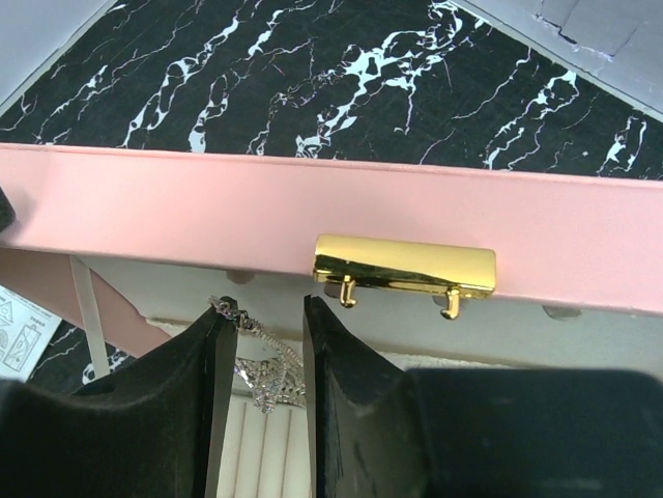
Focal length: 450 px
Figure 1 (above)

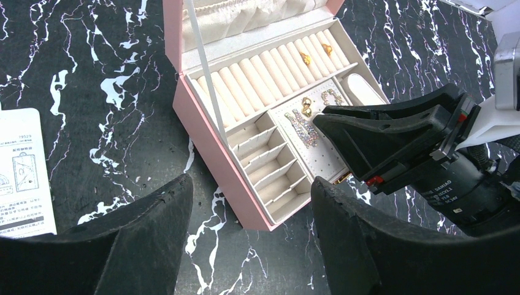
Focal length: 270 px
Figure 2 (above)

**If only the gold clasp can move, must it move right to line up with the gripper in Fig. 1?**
No

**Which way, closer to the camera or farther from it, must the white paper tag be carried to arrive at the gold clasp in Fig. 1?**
Closer

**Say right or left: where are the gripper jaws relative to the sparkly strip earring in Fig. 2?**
Left

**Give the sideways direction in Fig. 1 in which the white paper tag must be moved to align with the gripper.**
Right

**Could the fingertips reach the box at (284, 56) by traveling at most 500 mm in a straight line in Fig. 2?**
Yes

